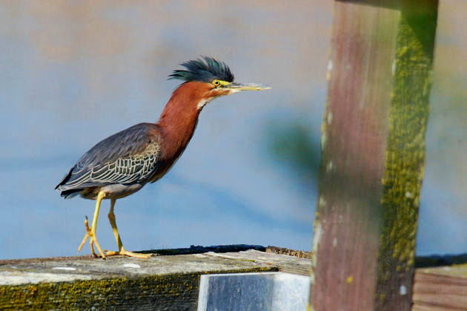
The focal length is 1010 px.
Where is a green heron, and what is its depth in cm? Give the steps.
Pixel: (147, 145)
Endpoints: (78, 249), (224, 64)
Apparent size = √((224 - 78)² + (249 - 64)²) = 236 px
True size ≈ 36.0 cm
Depth = focal length × true size / apparent size = 1010 × 36.0 / 236 = 154.1 cm
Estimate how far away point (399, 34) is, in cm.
79.8
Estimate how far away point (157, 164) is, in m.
1.534
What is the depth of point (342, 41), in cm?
82.5
